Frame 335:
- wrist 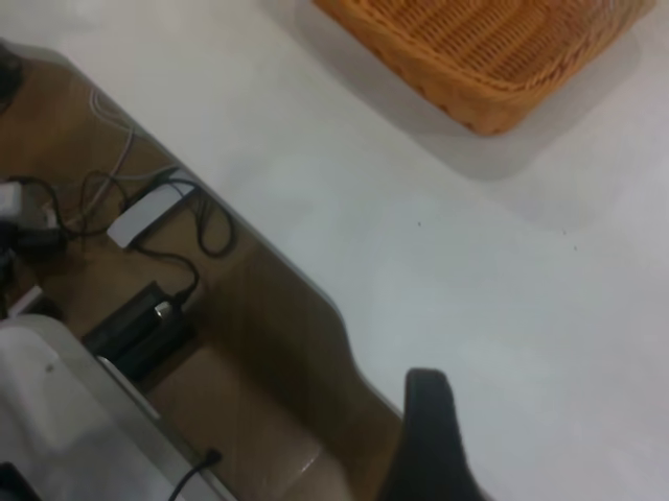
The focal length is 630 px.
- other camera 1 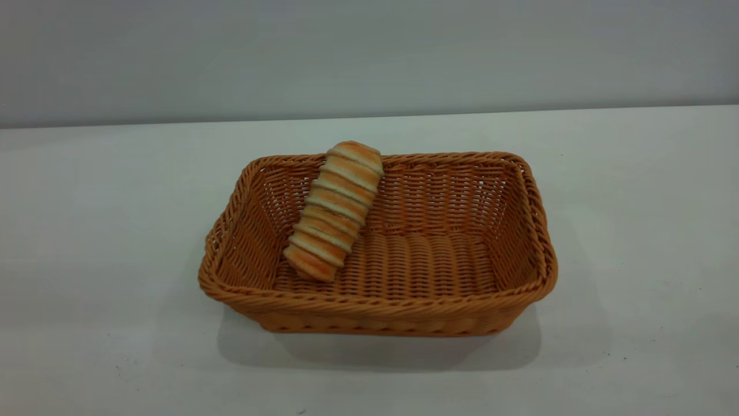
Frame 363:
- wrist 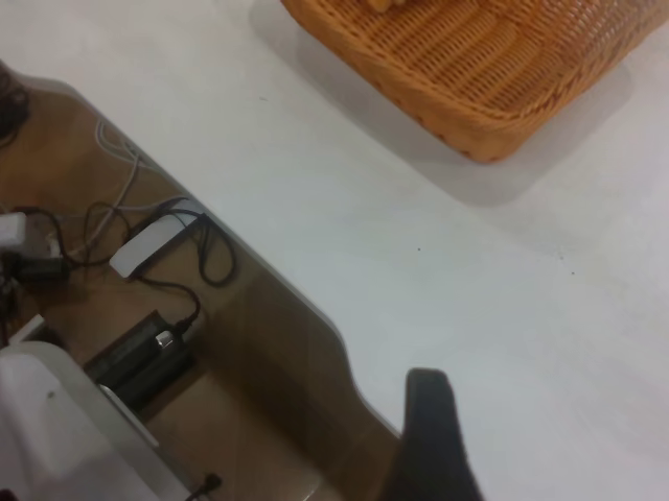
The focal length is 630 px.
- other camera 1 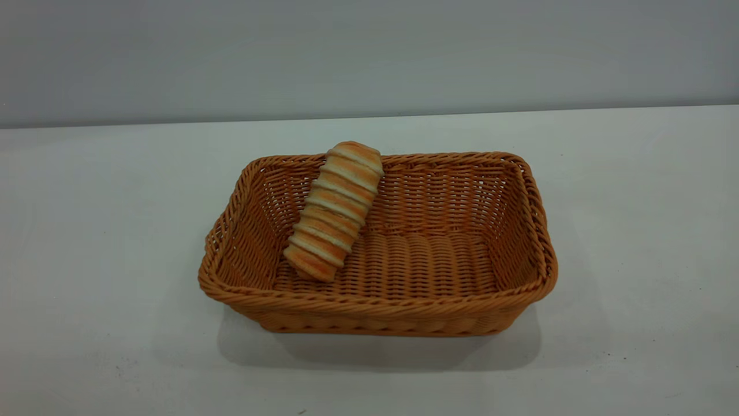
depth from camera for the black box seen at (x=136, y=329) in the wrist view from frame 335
120.8 centimeters

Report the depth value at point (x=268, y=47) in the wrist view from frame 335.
50.7 centimeters

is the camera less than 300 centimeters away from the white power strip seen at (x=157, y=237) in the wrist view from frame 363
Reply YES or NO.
YES

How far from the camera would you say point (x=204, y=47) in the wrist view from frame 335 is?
50.9 centimeters

